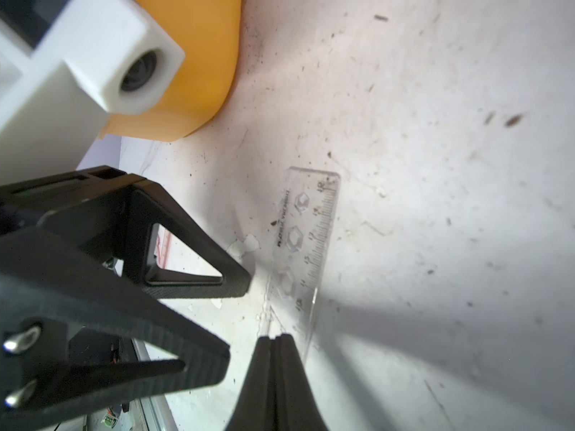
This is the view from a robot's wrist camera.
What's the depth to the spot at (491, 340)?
66 mm
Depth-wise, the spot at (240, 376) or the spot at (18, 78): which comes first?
the spot at (18, 78)
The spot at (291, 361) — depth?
79 mm
